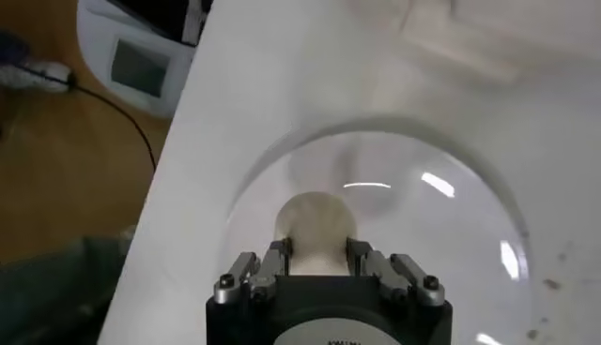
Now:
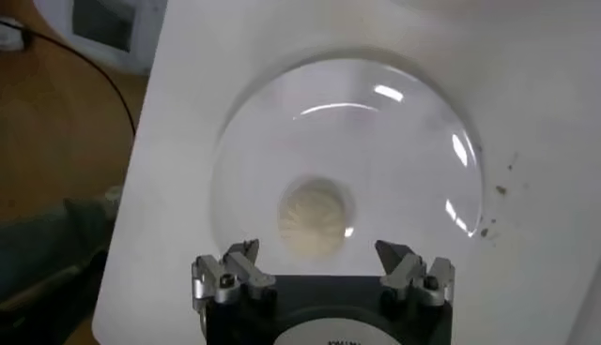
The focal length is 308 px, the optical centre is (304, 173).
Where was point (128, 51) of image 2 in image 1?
[158, 96]
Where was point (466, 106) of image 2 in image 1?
[506, 185]
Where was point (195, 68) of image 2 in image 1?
[210, 134]
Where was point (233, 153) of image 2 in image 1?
[242, 227]
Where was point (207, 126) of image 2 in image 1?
[217, 194]
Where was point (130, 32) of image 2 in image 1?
[162, 79]
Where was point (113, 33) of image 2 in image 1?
[147, 79]
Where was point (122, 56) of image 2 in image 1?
[152, 101]
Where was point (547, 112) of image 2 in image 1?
out of view
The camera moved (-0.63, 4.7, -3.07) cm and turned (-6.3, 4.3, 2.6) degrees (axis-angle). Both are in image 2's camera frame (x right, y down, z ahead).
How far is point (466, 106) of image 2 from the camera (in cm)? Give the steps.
In image 1: (506, 185)
Lens distortion: small
Without the rotation = (506, 185) rotated by (6.3, -4.3, -2.6) degrees = (475, 143)
Shift in y = 143 - 106 = 37 px
Pixels from centre = 143 - 173 = -30 px
Depth = (focal length * move down - pixels from centre * move ahead) / shift = (308 * 4.7 - (-30) * (-3.07)) / 37 = (1447.6 - 92.1) / 37 = 1355.5 / 37 = 36.6 cm
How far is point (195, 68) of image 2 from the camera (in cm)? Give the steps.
In image 1: (210, 134)
Lens distortion: small
Without the rotation = (210, 134) rotated by (6.3, -4.3, -2.6) degrees = (179, 103)
Shift in y = 103 - 68 = 35 px
Pixels from centre = 103 - 173 = -70 px
Depth = (focal length * move down - pixels from centre * move ahead) / shift = (308 * 4.7 - (-70) * (-3.07)) / 35 = (1447.6 - 214.9) / 35 = 1232.7 / 35 = 35.2 cm
